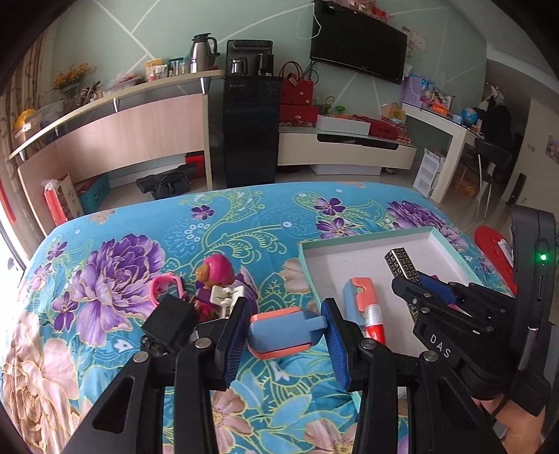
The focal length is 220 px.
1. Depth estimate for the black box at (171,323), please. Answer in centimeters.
Roughly 17.0 cm from the viewpoint.
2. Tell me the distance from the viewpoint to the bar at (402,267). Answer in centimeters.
Maybe 18.4 cm.
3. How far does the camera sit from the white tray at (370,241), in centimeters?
The white tray at (370,241) sits about 33.1 cm away.
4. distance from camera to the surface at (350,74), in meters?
It's 1.288 m away.
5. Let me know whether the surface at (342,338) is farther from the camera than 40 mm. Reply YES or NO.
YES.
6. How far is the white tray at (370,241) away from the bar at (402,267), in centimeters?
About 15.3 cm, straight-line.
